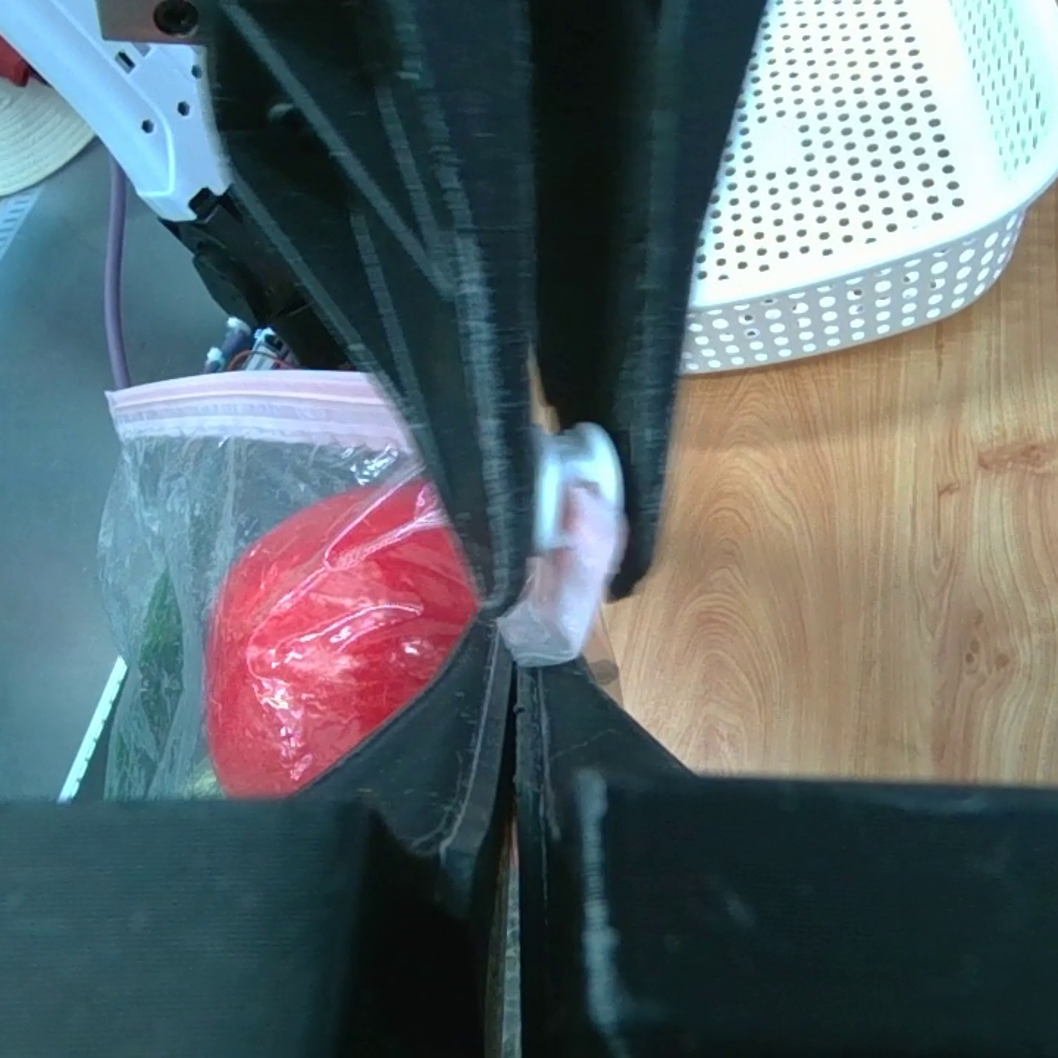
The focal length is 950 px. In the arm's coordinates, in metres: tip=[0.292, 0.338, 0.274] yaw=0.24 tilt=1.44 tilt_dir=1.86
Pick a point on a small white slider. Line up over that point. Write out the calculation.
Small white slider: at (578, 475)
Spot straight below the gripper: (737, 905)
Error right in the picture ≈ 0.023 m, ignoring height (the point only appears left of the landing spot because of the viewpoint)
Error up in the picture ≈ 0.001 m
Picture right, in the arm's axes = (cos(yaw), sin(yaw)) = (cos(0.24), sin(0.24)) = (0.971, 0.238)
Picture up, in the arm's axes = (-sin(yaw), cos(yaw)) = (-0.238, 0.971)
Move = error right * picture right + error up * picture up = 0.023 * (0.971, 0.238) + 0.001 * (-0.238, 0.971) = (0.022, 0.006) m
New position = tip + move = (0.292, 0.338) + (0.022, 0.006) = (0.314, 0.344) m
Distance to move = sqrt(0.022^2 + 0.006^2) = 0.023 m
Lined up before moving (within 0.02 m)? 0.023 >= 0.02, so no
